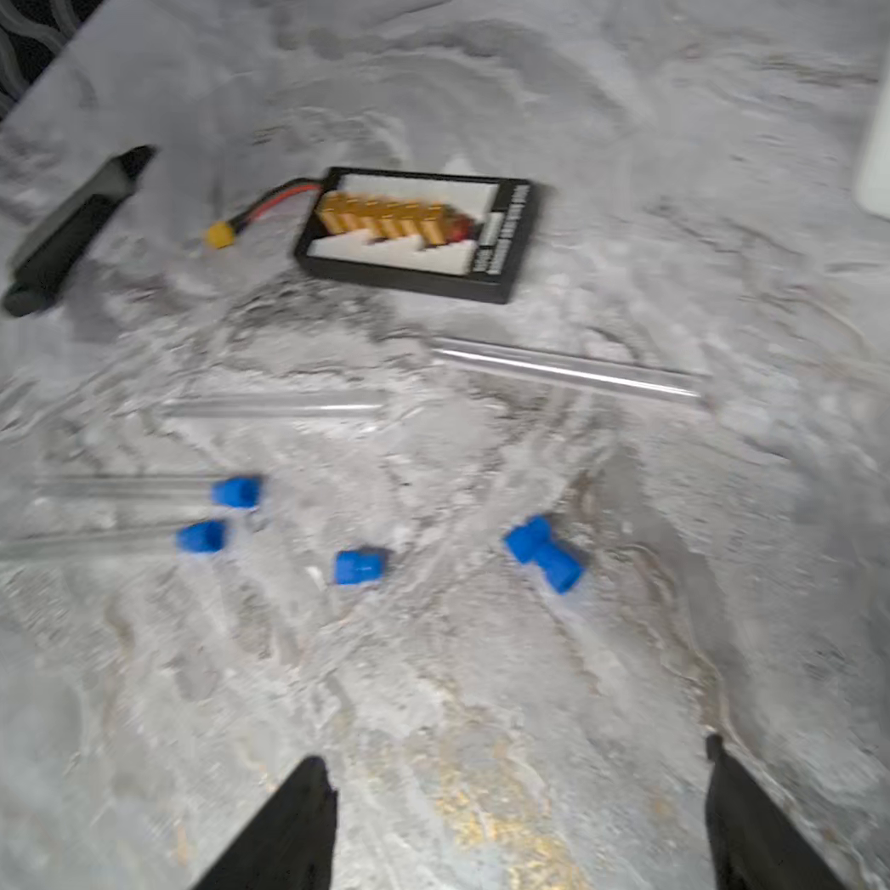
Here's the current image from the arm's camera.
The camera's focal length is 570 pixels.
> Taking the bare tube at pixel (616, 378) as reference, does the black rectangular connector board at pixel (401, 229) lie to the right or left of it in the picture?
left
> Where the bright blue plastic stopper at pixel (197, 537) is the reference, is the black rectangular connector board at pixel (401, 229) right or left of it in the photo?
right
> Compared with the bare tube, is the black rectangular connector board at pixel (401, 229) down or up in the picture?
up
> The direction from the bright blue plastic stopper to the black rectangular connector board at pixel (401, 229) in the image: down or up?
up
